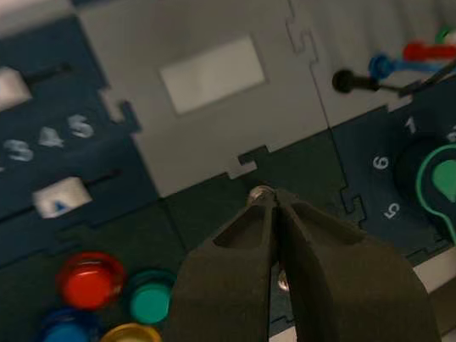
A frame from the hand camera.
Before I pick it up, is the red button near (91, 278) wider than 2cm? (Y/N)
Y.
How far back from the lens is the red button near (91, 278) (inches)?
Approx. 7in.
